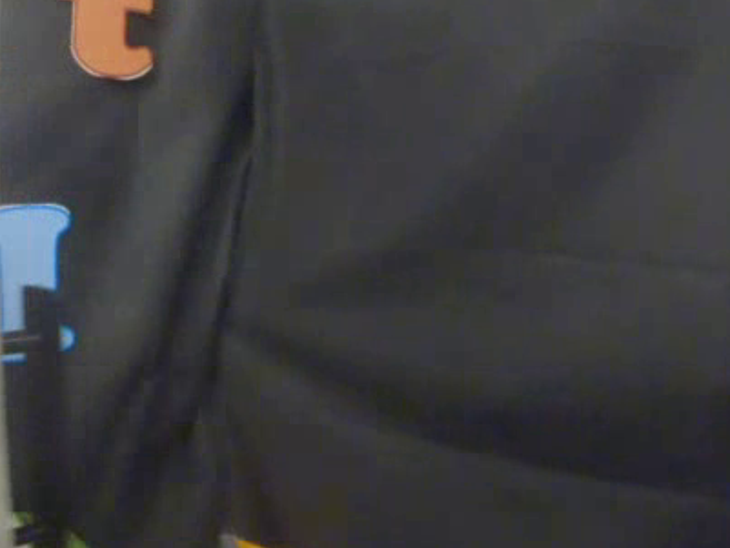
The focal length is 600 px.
Distance of the point at [459, 519] from the lens?

87.7 centimeters

Is the point at [243, 152] or the point at [577, 412] the nearer one?

the point at [577, 412]

Estimate how far from the lens the point at [157, 15] is.

94.0 centimeters

Please report the distance between the lens and the point at [415, 494].

91.4 centimeters

